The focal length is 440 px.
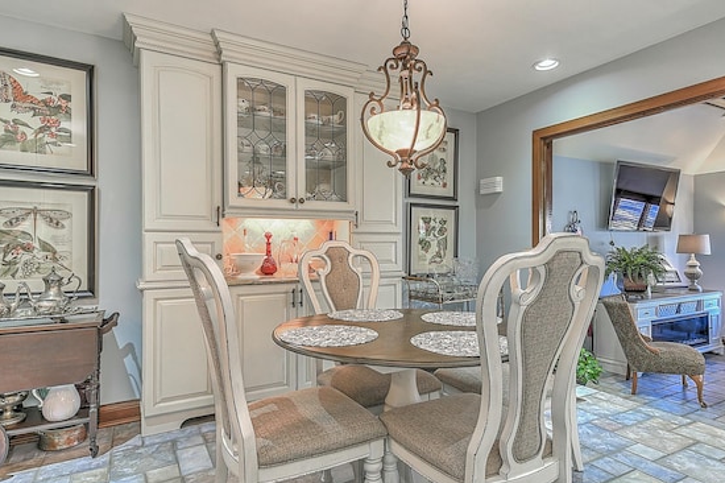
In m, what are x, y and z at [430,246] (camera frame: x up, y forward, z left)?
(-0.05, 4.12, -0.65)

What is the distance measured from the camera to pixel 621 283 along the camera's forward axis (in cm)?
452

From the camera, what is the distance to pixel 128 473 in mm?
2214

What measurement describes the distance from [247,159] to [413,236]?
170 centimetres

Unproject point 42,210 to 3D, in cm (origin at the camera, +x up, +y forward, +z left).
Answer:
(18, 268, 191)

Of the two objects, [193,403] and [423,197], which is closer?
[193,403]

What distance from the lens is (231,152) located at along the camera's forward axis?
9.43ft

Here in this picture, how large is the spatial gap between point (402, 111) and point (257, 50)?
4.78 feet

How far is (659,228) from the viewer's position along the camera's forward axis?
507cm

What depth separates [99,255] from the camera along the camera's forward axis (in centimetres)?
283

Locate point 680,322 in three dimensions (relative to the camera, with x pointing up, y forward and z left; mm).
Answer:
(-811, 4221, -3181)

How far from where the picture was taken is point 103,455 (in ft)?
7.94

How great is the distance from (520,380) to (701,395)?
2855mm

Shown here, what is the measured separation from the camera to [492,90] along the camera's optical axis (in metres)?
3.75

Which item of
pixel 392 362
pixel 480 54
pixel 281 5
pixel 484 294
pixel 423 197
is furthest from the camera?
pixel 423 197

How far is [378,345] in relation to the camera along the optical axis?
64.7 inches

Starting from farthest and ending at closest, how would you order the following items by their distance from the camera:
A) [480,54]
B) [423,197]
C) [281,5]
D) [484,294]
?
[423,197] > [480,54] > [281,5] > [484,294]

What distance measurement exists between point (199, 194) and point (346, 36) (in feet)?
4.53

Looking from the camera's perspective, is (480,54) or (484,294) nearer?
(484,294)

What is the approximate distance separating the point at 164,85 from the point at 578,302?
2.60 metres

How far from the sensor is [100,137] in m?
2.85

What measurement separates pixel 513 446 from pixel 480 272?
3.14 metres

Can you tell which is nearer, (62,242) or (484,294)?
(484,294)
